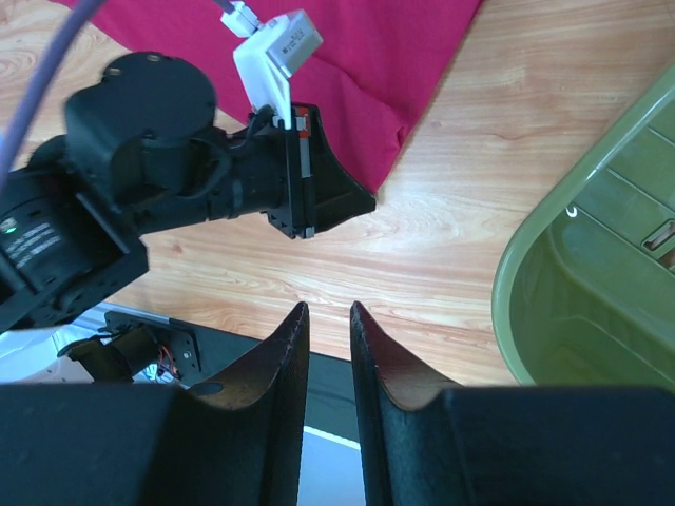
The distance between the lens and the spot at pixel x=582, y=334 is 27cm.
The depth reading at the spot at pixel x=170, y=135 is 20cm.
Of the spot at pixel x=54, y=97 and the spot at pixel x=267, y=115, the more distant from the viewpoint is the spot at pixel x=54, y=97.
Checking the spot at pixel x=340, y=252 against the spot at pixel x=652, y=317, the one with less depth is the spot at pixel x=652, y=317.
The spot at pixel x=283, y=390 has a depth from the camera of 7cm.
